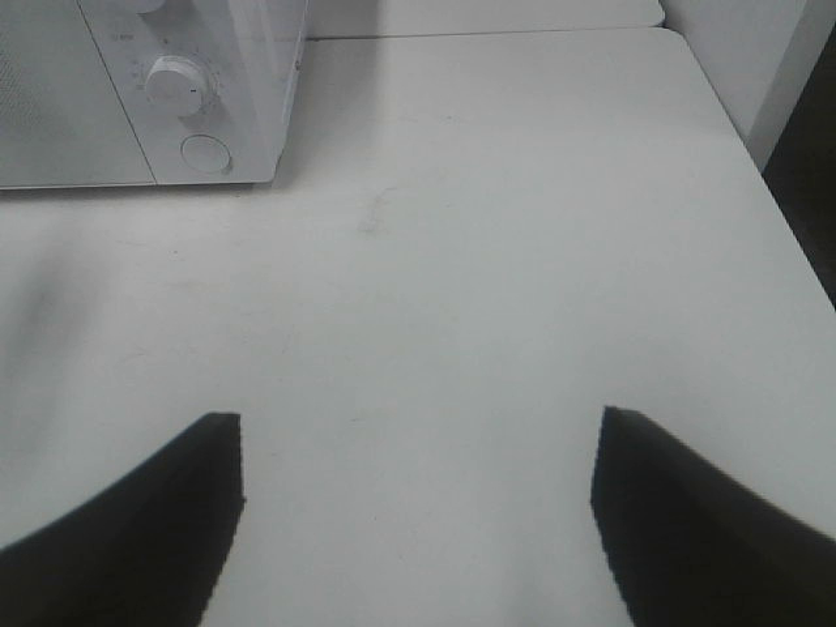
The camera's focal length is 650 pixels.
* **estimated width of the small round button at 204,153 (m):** 0.04
